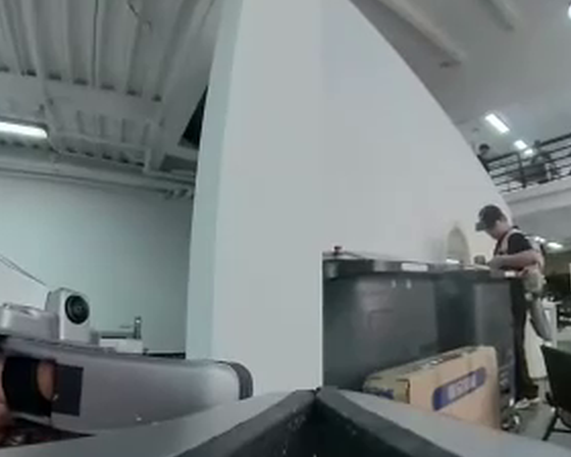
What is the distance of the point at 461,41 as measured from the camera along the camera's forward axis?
451.7 cm

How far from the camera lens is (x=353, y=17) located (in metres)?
2.31

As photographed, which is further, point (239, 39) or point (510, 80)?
point (510, 80)

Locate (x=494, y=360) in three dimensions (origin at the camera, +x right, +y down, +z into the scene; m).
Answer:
(0.800, 0.509, 0.975)

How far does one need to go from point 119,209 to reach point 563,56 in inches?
275.72

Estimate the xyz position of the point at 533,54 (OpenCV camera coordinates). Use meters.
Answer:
(4.147, -3.049, 3.919)

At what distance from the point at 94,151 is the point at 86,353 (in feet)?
13.21

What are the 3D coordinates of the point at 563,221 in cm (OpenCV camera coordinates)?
(476.8, -16.3, 411.6)

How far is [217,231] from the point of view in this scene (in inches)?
21.62

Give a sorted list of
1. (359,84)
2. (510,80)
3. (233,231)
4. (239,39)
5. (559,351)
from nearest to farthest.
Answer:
(233,231), (239,39), (559,351), (359,84), (510,80)

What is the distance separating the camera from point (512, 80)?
4.32m

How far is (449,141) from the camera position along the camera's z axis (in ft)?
8.86

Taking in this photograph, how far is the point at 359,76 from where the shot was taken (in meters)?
2.16

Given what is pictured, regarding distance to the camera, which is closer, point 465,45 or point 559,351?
point 559,351

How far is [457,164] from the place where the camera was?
269.6 centimetres

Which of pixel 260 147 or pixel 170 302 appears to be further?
pixel 170 302

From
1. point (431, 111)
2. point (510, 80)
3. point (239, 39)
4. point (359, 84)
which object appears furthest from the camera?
point (510, 80)

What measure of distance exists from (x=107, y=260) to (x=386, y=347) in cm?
339.8

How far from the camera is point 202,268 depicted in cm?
59.9

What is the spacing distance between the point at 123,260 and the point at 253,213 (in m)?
3.41

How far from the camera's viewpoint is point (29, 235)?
2.96 metres

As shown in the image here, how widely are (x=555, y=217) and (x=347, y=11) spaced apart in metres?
4.77

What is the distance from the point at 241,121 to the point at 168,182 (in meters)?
3.36
